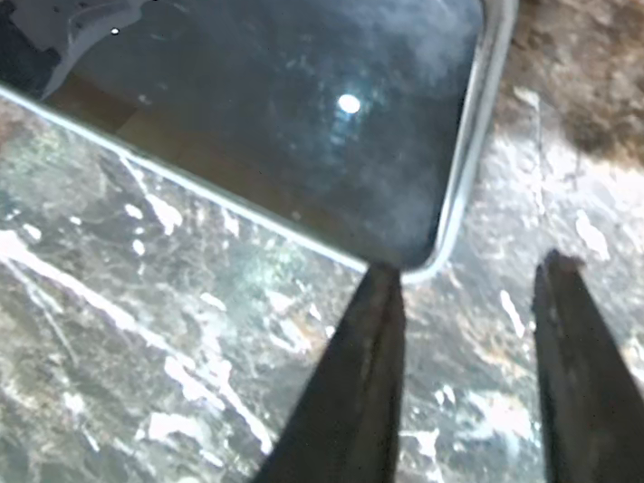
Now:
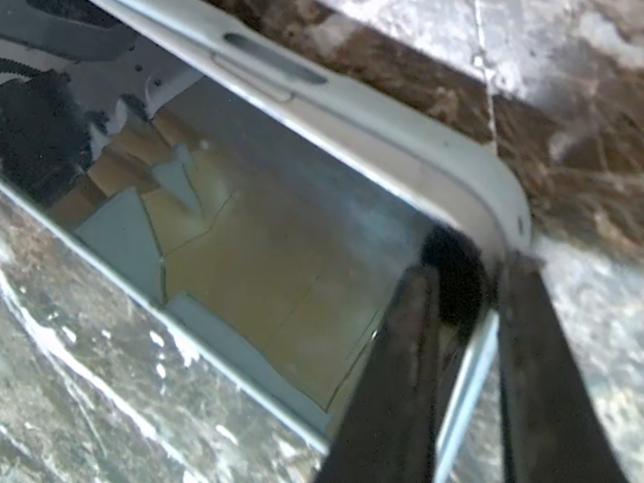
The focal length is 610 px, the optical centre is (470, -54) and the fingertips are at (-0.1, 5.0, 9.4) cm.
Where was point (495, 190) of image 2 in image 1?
out of view
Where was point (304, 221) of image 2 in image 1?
[292, 0]
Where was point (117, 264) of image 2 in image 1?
[93, 119]
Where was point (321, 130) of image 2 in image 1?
out of view
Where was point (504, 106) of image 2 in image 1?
out of view
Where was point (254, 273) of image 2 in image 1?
[243, 84]
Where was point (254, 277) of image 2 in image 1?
[242, 89]
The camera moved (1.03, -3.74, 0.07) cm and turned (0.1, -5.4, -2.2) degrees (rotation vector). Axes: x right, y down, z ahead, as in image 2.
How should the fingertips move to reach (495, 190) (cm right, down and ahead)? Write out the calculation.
Match in image 1: out of view, so can't triangulate
Depth ~ 9.8 cm
Right of the camera ~ 0.4 cm
Down from the camera ~ 3.7 cm
From the fingertips = (right, down, depth) - fingertips = (0.4, 3.7, 9.8) - (-0.1, 5.0, 9.4) = (0.5, -1.3, 0.4) cm
Between the fingers? maybe
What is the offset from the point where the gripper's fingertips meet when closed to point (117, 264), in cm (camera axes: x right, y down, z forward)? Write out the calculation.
Match in image 1: (93, 119)
Lens distortion: small
Corrected for the turn = (93, 119) rotated by (-0.1, 5.4, 2.2) degrees = (162, 98)
Parallax in y = 98 - 264 = -166 px
Pixels from centre = 98 - (-54) = 152 px
Depth = (focal length * move down - pixels from centre * move ahead) / parallax = (610 * (-3.74) - 152 * 0.07) / (-166) = (-2281.4 - 10.64) / (-166) = -2292.04 / (-166) = 13.8 cm
Right of the camera ~ -8.0 cm
Down from the camera ~ 6.8 cm
From the fingertips = (right, down, depth) - fingertips = (-8.0, 6.8, 13.8) - (-0.1, 5.0, 9.4) = (-7.9, 1.8, 4.4) cm
Between the fingers? no
